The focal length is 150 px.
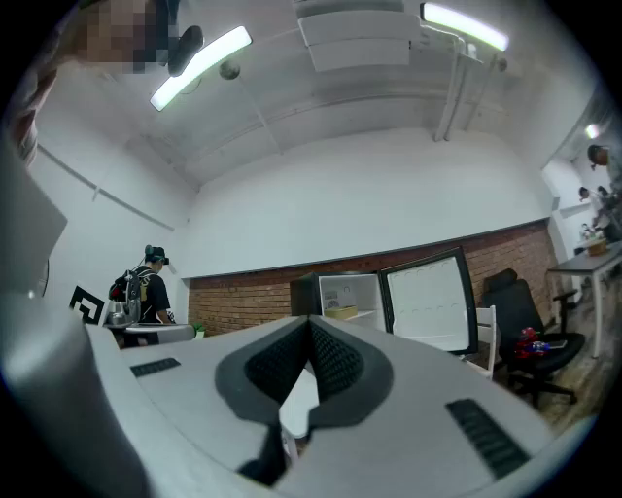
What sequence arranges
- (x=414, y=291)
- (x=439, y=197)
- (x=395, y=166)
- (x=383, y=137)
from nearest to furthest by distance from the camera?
1. (x=414, y=291)
2. (x=439, y=197)
3. (x=395, y=166)
4. (x=383, y=137)

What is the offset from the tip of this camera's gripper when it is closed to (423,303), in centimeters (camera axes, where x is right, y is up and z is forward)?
(51.2, -20.8, 44.0)

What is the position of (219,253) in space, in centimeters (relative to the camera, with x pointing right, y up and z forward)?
(-112.7, -8.5, 161.1)

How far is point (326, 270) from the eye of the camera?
1.333 m

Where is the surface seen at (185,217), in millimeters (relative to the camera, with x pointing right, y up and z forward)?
(-2087, 478, 1952)

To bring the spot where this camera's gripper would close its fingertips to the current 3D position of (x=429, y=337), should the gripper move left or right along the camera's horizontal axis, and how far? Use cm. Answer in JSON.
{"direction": "right", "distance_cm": 52.4}

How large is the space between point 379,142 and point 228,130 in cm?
200.3

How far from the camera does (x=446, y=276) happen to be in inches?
19.13

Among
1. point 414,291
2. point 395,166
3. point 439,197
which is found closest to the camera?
point 414,291

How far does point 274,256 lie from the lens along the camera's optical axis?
1402mm

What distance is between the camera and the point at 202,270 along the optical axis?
161.5 centimetres

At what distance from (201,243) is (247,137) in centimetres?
159.9

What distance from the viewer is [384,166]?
4.557 feet

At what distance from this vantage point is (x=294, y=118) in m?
1.478

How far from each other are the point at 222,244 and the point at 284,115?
1.776m

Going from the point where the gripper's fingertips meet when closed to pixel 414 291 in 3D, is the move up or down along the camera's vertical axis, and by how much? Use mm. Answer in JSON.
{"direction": "down", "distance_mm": 159}

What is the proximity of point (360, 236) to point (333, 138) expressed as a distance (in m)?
1.460

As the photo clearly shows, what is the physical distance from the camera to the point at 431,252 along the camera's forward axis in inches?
43.53

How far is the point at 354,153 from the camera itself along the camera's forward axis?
1.548 m

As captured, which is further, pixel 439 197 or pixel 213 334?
pixel 213 334

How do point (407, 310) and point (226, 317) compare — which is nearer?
point (407, 310)

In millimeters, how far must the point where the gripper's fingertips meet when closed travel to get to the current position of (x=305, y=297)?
587

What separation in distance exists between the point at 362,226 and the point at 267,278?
1.078 m

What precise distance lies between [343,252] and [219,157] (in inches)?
90.70

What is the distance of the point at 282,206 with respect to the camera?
1.553m

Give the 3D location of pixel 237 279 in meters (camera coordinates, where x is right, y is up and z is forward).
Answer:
(-0.868, -0.389, 1.587)
